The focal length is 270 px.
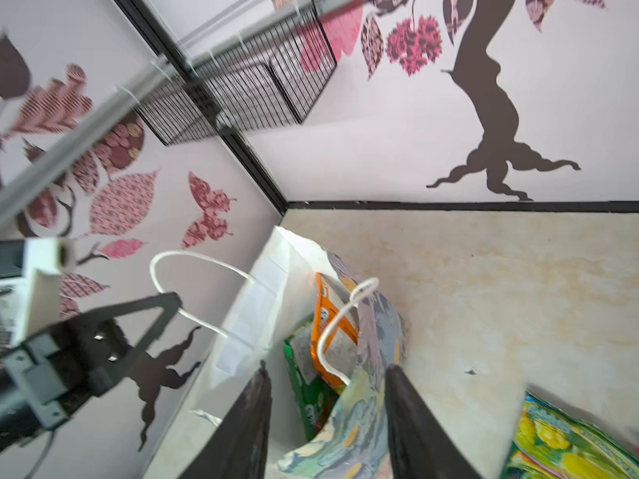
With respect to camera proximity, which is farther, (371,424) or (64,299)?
(64,299)

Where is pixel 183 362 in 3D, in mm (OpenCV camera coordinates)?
(-331, 280, 678)

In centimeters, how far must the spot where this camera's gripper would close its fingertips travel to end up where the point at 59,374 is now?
23.0

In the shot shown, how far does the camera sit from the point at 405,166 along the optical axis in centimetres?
58.9

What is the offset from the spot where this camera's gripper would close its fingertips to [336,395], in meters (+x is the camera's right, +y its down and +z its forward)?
(0.022, 0.150, 0.275)

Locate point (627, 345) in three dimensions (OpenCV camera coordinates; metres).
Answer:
(0.391, 0.125, 0.338)

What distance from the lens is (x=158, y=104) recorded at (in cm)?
55.2

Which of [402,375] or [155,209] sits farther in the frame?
[155,209]

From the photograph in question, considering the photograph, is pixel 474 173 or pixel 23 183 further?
pixel 474 173

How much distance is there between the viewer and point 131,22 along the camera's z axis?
523 millimetres

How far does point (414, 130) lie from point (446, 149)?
0.074m

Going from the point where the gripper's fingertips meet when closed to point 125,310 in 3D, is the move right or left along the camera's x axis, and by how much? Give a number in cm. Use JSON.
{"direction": "left", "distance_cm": 17.9}

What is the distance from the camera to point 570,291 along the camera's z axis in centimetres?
39.5

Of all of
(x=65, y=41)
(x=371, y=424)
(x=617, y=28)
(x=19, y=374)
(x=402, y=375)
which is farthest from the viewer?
(x=65, y=41)

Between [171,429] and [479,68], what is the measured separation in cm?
84.9

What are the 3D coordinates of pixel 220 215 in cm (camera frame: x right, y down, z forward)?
(-26.6, -6.2, 72.6)

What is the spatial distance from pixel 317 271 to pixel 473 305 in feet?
0.896

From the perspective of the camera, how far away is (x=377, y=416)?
0.274 meters

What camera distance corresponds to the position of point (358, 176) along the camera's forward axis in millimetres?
671

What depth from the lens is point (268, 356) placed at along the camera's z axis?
13.21 inches

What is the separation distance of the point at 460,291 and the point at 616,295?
0.195m

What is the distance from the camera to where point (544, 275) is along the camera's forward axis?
0.422 metres

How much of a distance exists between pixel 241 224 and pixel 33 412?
0.592 meters

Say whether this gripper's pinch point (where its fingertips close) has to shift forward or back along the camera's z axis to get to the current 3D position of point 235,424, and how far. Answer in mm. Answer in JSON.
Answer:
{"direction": "back", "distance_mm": 25}

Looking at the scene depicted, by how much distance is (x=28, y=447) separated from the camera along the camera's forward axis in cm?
47.7

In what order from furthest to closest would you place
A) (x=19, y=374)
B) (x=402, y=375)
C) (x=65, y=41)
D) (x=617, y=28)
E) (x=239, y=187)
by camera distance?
(x=239, y=187) → (x=65, y=41) → (x=617, y=28) → (x=19, y=374) → (x=402, y=375)

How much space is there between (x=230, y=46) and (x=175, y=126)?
0.664 feet
